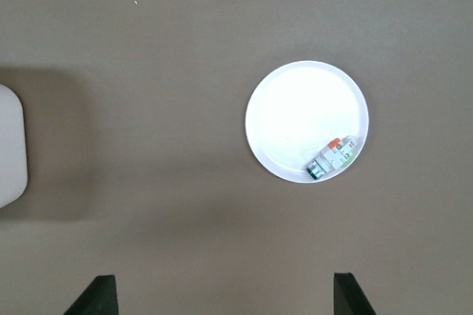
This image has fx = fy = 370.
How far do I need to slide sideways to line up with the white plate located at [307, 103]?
Right 10.4 centimetres
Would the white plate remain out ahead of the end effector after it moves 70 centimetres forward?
No
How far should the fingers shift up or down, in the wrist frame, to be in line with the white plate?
Up 8.0 centimetres
